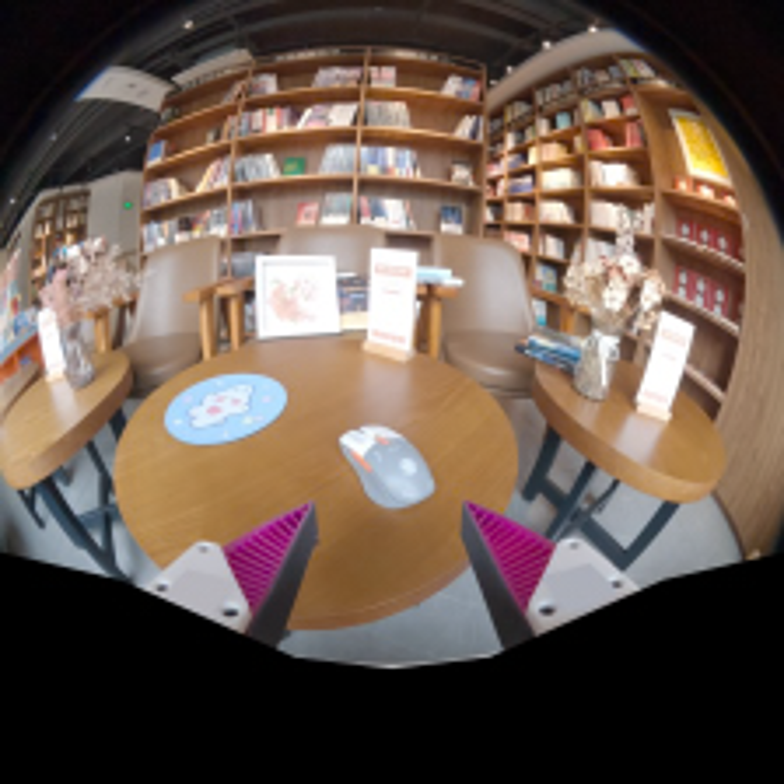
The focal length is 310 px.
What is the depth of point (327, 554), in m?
0.23
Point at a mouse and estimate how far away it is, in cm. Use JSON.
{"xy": [390, 470], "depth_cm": 28.7}
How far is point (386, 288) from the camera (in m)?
0.57
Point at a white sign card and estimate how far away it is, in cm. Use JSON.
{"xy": [652, 400], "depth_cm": 46.7}
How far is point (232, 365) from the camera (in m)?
0.54
